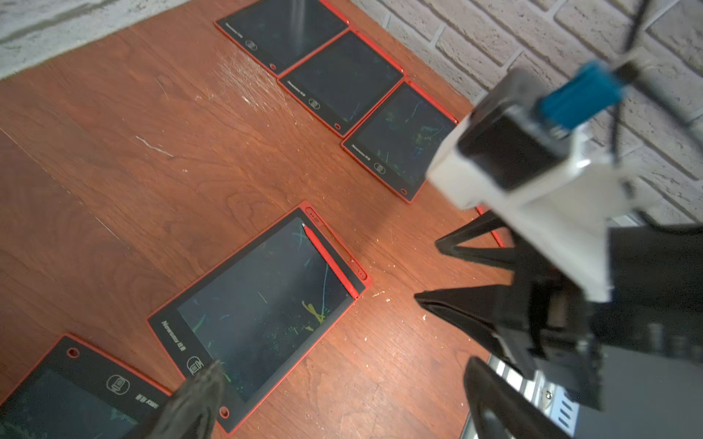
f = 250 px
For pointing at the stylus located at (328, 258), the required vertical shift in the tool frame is down.
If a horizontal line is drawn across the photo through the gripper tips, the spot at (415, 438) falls below it.
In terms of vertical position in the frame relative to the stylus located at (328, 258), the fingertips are further down.
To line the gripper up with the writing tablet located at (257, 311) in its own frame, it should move 10.3 cm to the left and 12.5 cm down.
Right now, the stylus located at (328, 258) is 23.3 cm from the gripper tips.
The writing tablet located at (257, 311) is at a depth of 28.7 cm.
